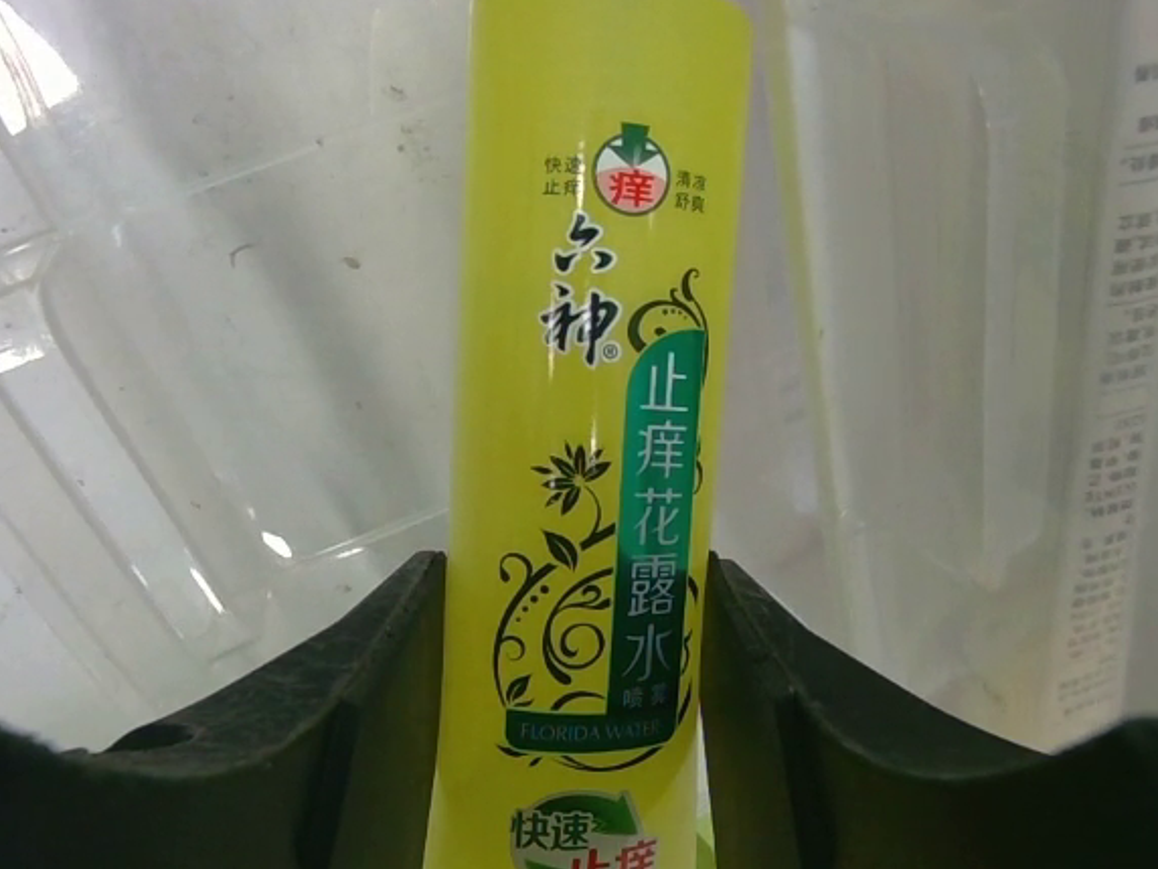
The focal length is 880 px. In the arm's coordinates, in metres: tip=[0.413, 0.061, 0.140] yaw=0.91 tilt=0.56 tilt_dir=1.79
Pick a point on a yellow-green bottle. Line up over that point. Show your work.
Yellow-green bottle: at (596, 383)
Spot straight below the gripper: (570, 570)
Error right in the picture: about -0.001 m
Error up in the picture: about 0.039 m
Picture right, in the arm's axes = (cos(yaw), sin(yaw)) = (cos(0.91), sin(0.91)) = (0.614, 0.790)
Picture up, in the arm's axes = (-sin(yaw), cos(yaw)) = (-0.790, 0.614)
Move = error right * picture right + error up * picture up = -0.001 * (0.614, 0.790) + 0.039 * (-0.790, 0.614) = (-0.031, 0.023) m
Goal = tip + move = (0.413, 0.061) + (-0.031, 0.023) = (0.382, 0.084) m
Length of the move = sqrt((-0.031)^2 + 0.023^2) = 0.039 m
Lined up already (within 0.02 m)? 0.039 >= 0.02, so no
